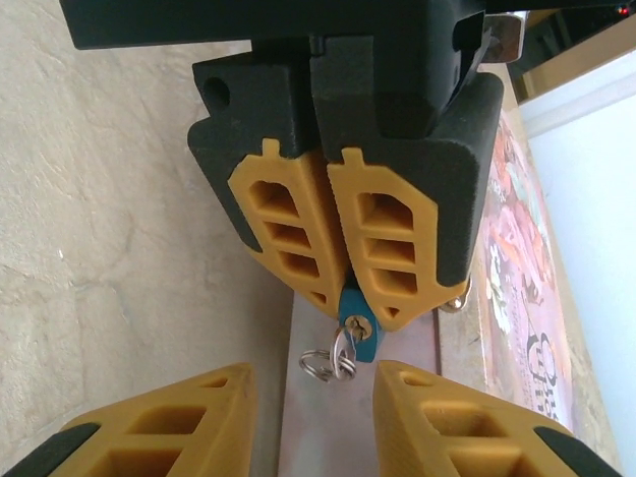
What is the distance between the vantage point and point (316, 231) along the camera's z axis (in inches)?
3.44

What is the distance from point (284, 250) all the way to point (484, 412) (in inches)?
2.16

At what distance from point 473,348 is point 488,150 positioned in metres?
0.086

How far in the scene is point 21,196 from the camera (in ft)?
0.504

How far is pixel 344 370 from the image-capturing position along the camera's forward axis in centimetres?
11.1

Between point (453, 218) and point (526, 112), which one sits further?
point (526, 112)

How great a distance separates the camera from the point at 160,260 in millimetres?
183

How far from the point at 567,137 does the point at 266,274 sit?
61.9 centimetres

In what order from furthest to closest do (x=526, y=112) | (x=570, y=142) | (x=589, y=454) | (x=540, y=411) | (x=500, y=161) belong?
(x=526, y=112), (x=570, y=142), (x=500, y=161), (x=540, y=411), (x=589, y=454)

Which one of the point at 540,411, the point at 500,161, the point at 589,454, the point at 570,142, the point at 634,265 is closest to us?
the point at 589,454

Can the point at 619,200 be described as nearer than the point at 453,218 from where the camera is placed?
No

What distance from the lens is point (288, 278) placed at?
0.356ft

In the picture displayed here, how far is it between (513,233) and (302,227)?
14.6 centimetres

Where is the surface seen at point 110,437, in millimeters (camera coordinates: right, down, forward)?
(-32, 31, 61)

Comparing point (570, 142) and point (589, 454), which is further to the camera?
point (570, 142)

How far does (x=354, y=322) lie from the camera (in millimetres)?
110

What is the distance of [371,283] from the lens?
0.095 meters

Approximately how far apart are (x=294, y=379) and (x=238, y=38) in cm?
14.5

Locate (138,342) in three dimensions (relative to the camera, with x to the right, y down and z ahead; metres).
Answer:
(-0.076, 0.044, 0.168)

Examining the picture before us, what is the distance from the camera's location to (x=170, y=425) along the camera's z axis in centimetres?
7.5

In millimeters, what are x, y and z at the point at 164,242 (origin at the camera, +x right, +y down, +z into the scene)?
(-72, 2, 186)

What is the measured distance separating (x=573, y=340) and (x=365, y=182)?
542 millimetres

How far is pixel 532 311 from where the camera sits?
20.1 cm
